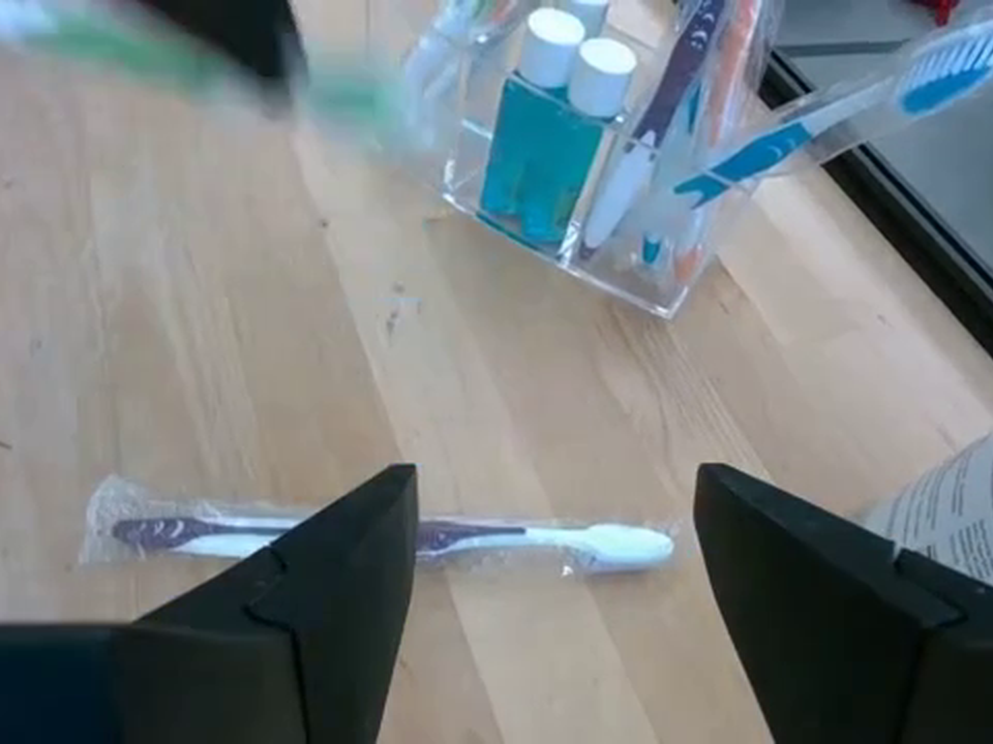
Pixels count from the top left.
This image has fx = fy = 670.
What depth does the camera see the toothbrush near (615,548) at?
0.226 m
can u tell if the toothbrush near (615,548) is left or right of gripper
right
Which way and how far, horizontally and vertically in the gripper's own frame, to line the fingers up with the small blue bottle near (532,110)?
right 0.005 m / up 0.061 m
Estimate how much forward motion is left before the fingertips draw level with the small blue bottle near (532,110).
0.191 m
